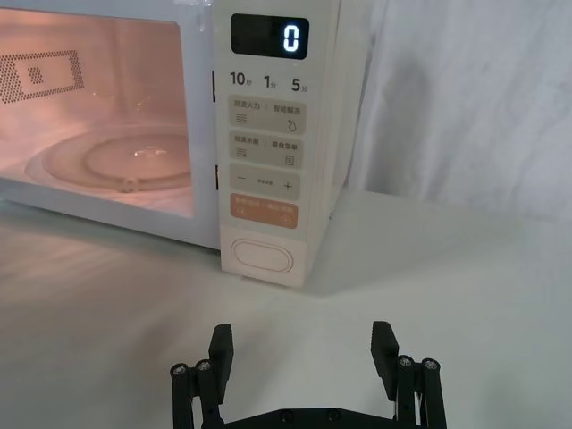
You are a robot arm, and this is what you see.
In camera coordinates, the spot at pixel (559, 295) has a depth of 36.2 centimetres.
From the viewpoint of this photo, the spot at pixel (62, 117) is 52.3 centimetres away.
The camera's distance to the spot at pixel (102, 41) comes out to 54.9 centimetres.
The scene depth at the spot at pixel (420, 45) is 50.5 centimetres.
From the viewpoint of this photo, the spot at pixel (491, 119) is 52.3 centimetres away.
